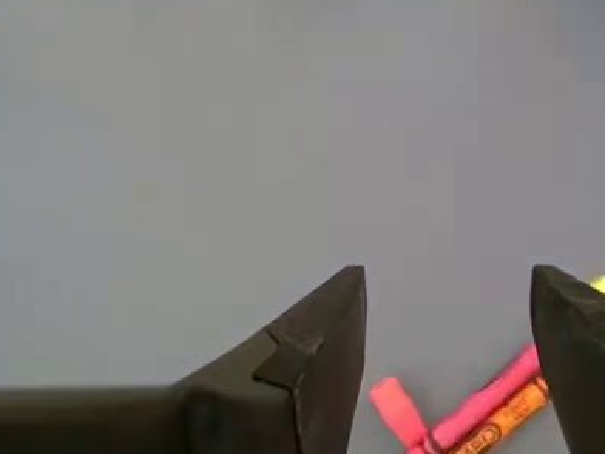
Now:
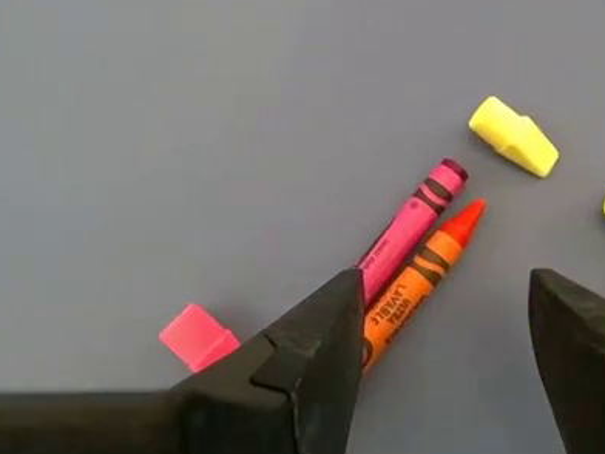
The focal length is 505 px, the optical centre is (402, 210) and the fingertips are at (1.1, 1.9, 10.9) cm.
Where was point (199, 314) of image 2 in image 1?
[397, 385]
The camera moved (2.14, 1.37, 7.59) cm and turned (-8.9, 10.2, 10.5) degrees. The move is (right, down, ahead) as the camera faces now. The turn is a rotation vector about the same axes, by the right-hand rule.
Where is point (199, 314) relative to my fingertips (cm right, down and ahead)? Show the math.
Match in image 1: (397, 385)
Lens distortion: small
Corrected for the turn = (397, 385) rotated by (8.9, -10.2, -10.5) degrees = (333, 309)
Parallax in x = 333 − 199 = 134 px
Pixels from centre = 333 − 402 = -69 px
Depth = (focal length × move right − pixels from centre × move ahead) / parallax = (505 × 2.14 − (-69) × 7.59) / 134 = (1080.7 − (-523.71)) / 134 = 1604.41 / 134 = 12.0 cm
Right of the camera = (x − centre x) × depth / focal length = (199 − 402) × 12.0 / 505 = -4.8 cm
Down from the camera = (y − centre y) × depth / focal length = (314 − 210) × 12.0 / 505 = 2.5 cm
Offset = (right, down, depth) − fingertips = (-4.8, 2.5, 12.0) − (1.1, 1.9, 10.9) = (-5.9, 0.6, 1.1) cm
Is that point where the fingertips would close? no
